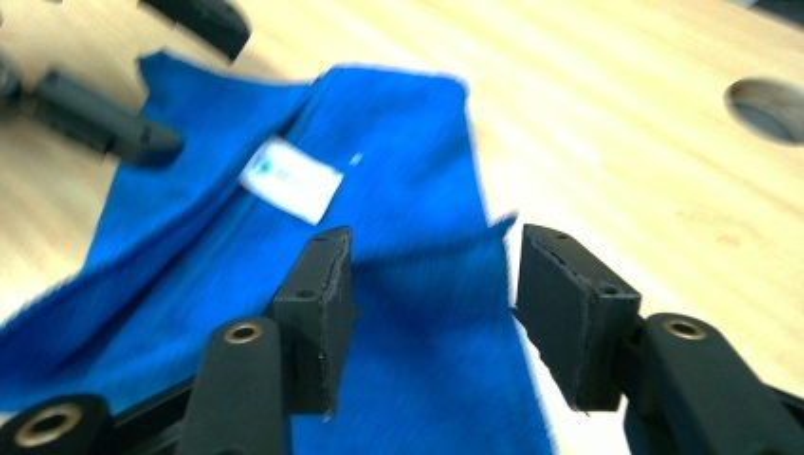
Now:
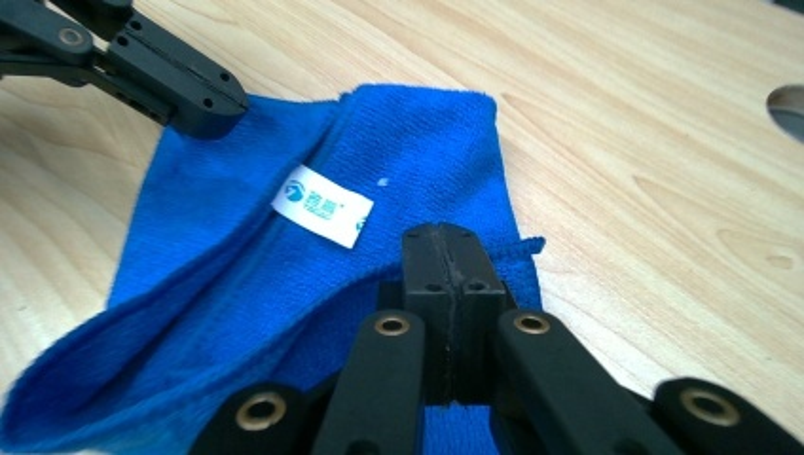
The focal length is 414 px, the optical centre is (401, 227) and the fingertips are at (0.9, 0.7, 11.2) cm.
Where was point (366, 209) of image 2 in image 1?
[335, 184]
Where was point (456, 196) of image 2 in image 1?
[425, 175]
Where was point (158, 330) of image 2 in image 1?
[133, 296]
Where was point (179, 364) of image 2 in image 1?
[154, 330]
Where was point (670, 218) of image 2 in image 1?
[631, 200]
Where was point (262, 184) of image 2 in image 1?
[227, 161]
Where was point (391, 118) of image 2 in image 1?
[363, 100]
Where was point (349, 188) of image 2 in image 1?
[325, 164]
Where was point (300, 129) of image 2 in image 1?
[275, 110]
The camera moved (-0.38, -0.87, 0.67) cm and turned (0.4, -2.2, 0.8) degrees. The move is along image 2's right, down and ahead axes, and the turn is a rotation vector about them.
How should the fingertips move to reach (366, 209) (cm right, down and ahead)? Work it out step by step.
In image 1: (335, 184)
Lens distortion: small
Without the rotation = (335, 184) rotated by (-0.4, 2.2, -0.8) degrees = (351, 188)
Parallax in y = 188 - 209 = -21 px
Pixels from centre = 188 - 227 = -39 px
Depth = (focal length * move down - pixels from centre * move ahead) / parallax = (414 * (-0.87) - (-39) * 0.67) / (-21) = (-360.18 - (-26.13)) / (-21) = -334.05 / (-21) = 15.9 cm
Right of the camera = (x - centre x) * depth / focal length = (366 - 401) * 15.9 / 414 = -1.3 cm
Down from the camera = (y - centre y) * depth / focal length = (209 - 227) * 15.9 / 414 = -0.7 cm
From the fingertips = (right, down, depth) - fingertips = (-1.3, -0.7, 15.9) - (0.9, 0.7, 11.2) = (-2.2, -1.4, 4.7) cm
Between the fingers? no
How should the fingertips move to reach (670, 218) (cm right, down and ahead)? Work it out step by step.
In image 1: (631, 200)
Lens distortion: small
Without the rotation = (631, 200) rotated by (-0.4, 2.2, -0.8) degrees = (652, 199)
Parallax in y = 199 - 218 = -19 px
Pixels from centre = 199 - 227 = -28 px
Depth = (focal length * move down - pixels from centre * move ahead) / parallax = (414 * (-0.87) - (-28) * 0.67) / (-19) = (-360.18 - (-18.76)) / (-19) = -341.42 / (-19) = 18.0 cm
Right of the camera ≈ 11.9 cm
Down from the camera ≈ -0.4 cm
From the fingertips = (right, down, depth) - fingertips = (11.9, -0.4, 18.0) - (0.9, 0.7, 11.2) = (11.0, -1.1, 6.8) cm
Between the fingers? no
